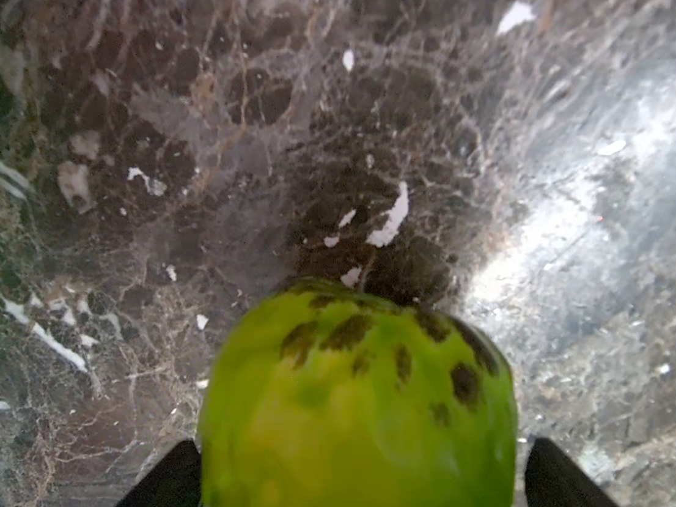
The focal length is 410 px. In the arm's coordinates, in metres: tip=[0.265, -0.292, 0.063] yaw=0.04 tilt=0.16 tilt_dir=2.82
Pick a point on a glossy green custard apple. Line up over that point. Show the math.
Glossy green custard apple: at (361, 413)
Going straight down, the gripper lands at: (382, 327)
Error right in the image: about 0.002 m
Error up in the image: about 0.029 m (as if seen from straight overhead; perspective puts the point's pixel below the landing spot)
Image right, in the arm's axes = (cos(yaw), sin(yaw)) = (cos(0.04), sin(0.04)) = (0.999, 0.040)
Image up, in the arm's axes = (-sin(yaw), cos(yaw)) = (-0.040, 0.999)
Move = error right * image right + error up * image up = 0.002 * (0.999, 0.040) + 0.029 * (-0.040, 0.999) = (0.001, 0.029) m
Target = tip + move = (0.265, -0.292) + (0.001, 0.029) = (0.266, -0.263) m
Distance to move = sqrt(0.001^2 + 0.029^2) = 0.029 m
Lined up before the move (within 0.02 m)? 0.029 >= 0.02, so no
